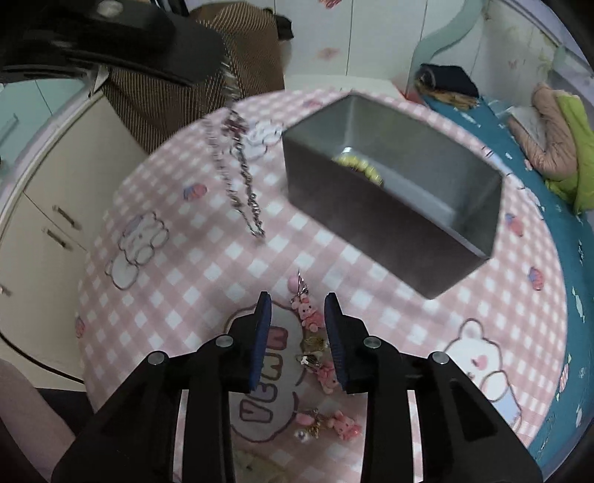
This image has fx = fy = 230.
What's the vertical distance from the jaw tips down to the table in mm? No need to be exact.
19 millimetres.

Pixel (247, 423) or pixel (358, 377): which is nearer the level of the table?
Pixel (247, 423).

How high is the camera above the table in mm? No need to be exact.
150 millimetres.

